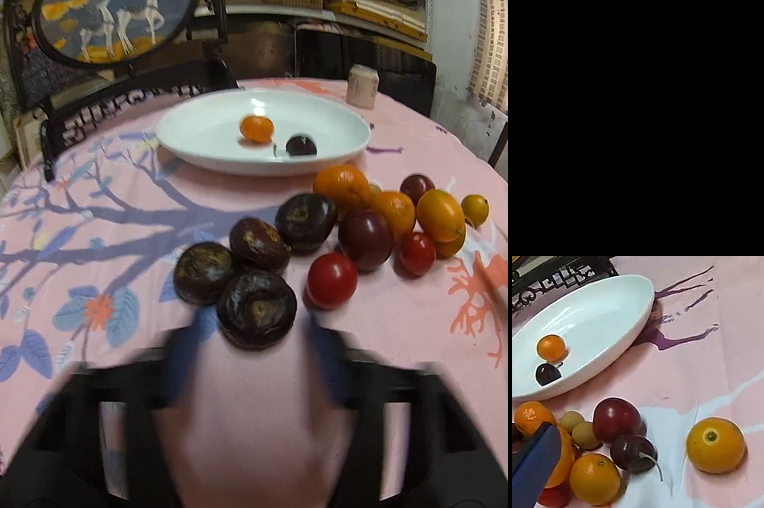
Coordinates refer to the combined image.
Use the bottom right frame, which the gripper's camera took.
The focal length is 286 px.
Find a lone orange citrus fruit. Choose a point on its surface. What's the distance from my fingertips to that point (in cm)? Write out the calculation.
Where the fingertips would meet: pixel (682, 421), depth ~ 12.9 cm
Lone orange citrus fruit: pixel (715, 445), depth ~ 15.2 cm
Forward = object depth - fingertip depth = 15.2 - 12.9 = 2.3 cm
Right of the fingertips ~ 1.9 cm
Down from the fingertips ~ 2.1 cm
Total distance = sqrt(forward**2 + right**2 + down**2) = sqrt(2.3**2 + 1.9**2 + 2.1**2) = 3.6 cm
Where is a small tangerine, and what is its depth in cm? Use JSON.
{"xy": [551, 347], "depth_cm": 33.6}
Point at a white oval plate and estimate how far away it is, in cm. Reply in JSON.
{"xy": [610, 314], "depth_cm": 40.7}
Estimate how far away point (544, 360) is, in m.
0.340
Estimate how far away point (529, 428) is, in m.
0.219
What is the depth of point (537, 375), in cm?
30.6
